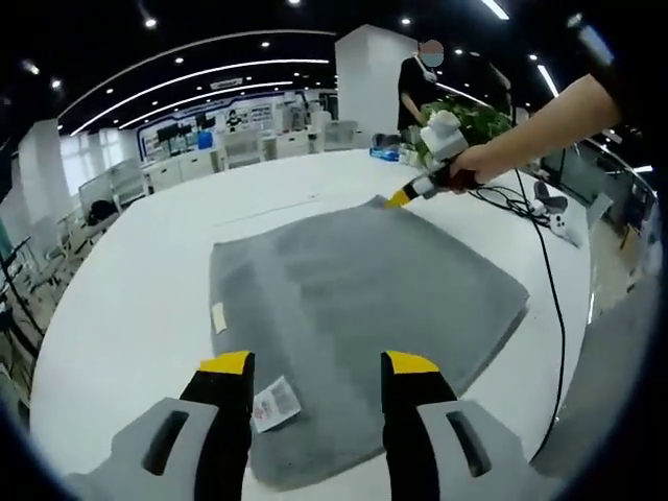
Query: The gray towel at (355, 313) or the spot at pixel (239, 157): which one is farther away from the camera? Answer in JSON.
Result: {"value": "spot at pixel (239, 157)"}
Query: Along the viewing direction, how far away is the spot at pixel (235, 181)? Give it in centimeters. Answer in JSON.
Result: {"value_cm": 70.6}
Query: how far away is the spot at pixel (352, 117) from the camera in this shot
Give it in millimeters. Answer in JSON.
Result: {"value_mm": 3159}
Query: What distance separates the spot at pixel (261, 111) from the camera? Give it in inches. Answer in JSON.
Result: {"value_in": 203.3}
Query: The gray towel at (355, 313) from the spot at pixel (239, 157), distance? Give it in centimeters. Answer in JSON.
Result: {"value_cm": 264.5}
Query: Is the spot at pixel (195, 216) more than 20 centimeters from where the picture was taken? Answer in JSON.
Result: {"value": true}
